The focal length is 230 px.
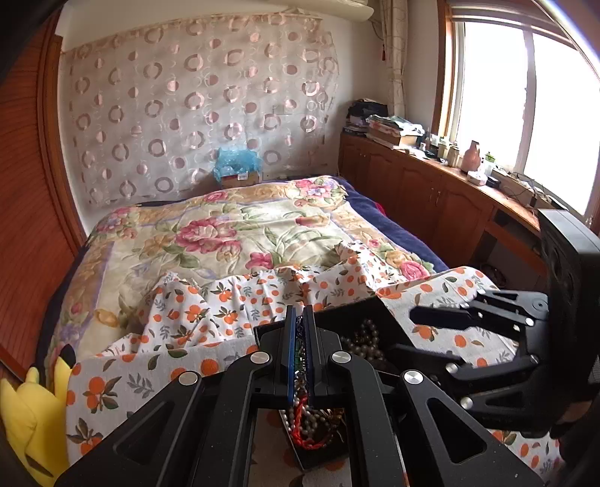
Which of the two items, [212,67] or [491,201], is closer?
[491,201]

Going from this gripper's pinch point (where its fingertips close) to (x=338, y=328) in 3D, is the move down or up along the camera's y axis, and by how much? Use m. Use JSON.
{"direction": "down", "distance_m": 0.040}

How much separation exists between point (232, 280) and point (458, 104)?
206.4 cm

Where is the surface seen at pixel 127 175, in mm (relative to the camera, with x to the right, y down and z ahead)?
(-1381, -636, 1386)

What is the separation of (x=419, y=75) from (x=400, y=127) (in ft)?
2.298

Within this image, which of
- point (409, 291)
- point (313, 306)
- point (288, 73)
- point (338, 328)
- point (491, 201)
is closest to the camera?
point (338, 328)

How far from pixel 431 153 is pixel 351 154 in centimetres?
73.4

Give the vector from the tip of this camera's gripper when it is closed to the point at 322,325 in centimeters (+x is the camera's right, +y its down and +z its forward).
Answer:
(2.2, 3.3, 8.3)

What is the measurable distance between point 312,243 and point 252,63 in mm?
1546

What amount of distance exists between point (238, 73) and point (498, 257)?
234.4 cm

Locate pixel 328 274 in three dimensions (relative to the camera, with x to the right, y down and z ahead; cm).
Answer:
(8.0, 5.3, 64.0)

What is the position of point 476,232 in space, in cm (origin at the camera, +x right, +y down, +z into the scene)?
(99.9, -12.9, 102.4)

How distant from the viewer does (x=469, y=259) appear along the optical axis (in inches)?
43.37

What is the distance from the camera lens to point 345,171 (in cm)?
206.3

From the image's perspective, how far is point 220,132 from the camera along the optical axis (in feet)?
5.150

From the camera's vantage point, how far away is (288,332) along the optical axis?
0.325 feet

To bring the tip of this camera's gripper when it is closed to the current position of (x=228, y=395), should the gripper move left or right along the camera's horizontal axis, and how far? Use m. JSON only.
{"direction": "left", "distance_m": 0.022}

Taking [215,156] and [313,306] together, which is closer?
[313,306]

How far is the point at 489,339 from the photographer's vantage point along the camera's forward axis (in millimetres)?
231

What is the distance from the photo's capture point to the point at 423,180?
1.296 m

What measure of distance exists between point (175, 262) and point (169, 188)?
122.0cm

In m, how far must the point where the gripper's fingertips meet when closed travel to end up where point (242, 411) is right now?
0.079

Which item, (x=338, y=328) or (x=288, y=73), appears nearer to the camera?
(x=338, y=328)

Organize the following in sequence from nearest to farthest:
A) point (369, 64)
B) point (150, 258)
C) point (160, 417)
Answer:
point (160, 417)
point (150, 258)
point (369, 64)

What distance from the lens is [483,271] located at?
1187mm

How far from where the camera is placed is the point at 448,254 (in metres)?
1.250

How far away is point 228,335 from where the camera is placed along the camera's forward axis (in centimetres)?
52.2
